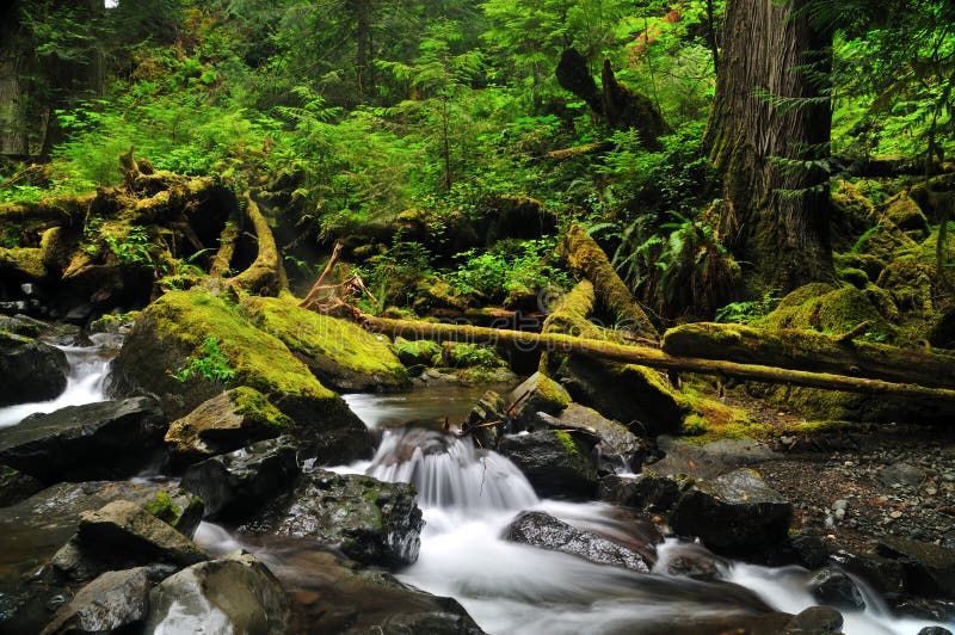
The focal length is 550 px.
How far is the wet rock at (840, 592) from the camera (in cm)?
376.4
